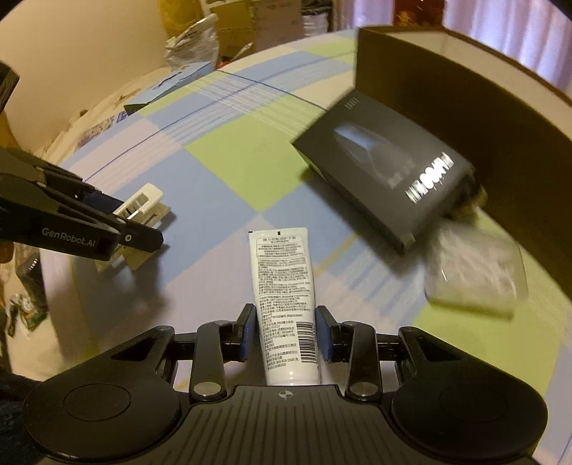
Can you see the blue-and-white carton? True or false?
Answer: False.
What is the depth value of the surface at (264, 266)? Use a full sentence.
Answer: The surface at (264, 266) appears at a camera distance of 16.5 cm.
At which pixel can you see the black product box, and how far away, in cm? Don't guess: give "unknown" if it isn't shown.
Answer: (386, 175), 16.7 cm
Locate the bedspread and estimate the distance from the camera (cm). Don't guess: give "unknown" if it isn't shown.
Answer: unknown
